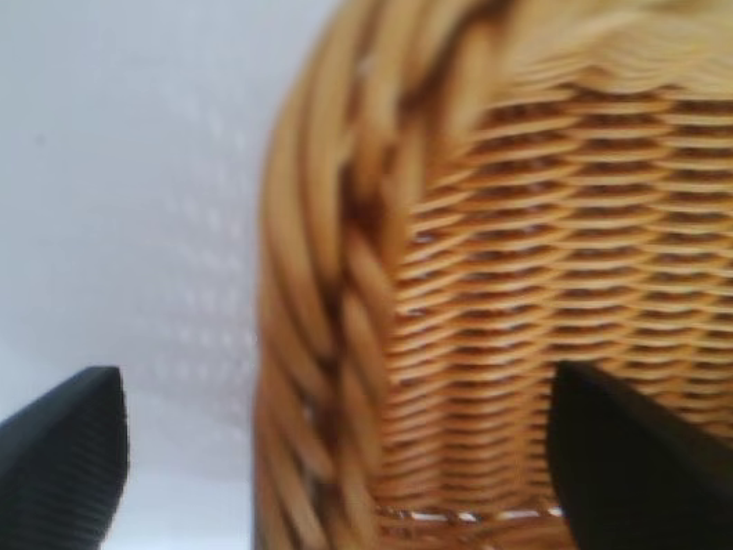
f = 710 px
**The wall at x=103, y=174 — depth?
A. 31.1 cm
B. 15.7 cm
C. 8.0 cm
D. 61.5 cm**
B. 15.7 cm

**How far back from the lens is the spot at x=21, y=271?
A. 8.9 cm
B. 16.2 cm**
B. 16.2 cm

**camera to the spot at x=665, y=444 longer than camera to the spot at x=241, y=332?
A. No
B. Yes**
A. No

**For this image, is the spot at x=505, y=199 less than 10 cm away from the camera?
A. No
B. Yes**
A. No

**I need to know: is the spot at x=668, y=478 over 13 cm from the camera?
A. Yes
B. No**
B. No

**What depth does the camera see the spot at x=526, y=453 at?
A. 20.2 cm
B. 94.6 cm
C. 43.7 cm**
A. 20.2 cm

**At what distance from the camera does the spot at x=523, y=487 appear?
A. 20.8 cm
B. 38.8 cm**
A. 20.8 cm

